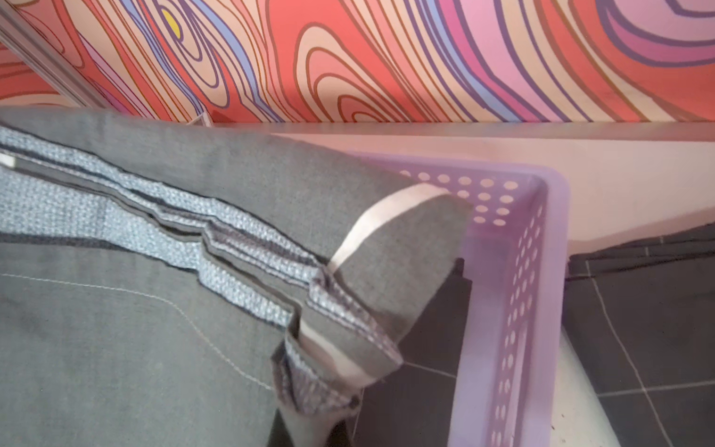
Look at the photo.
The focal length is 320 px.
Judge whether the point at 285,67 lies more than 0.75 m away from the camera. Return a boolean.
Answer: false
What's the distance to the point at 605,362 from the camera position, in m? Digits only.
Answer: 0.22
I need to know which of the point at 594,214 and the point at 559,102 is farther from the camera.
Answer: point at 559,102
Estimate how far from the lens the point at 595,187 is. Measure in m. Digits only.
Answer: 0.30
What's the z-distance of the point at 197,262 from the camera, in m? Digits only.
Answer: 0.12
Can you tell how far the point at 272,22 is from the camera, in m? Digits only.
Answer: 0.34
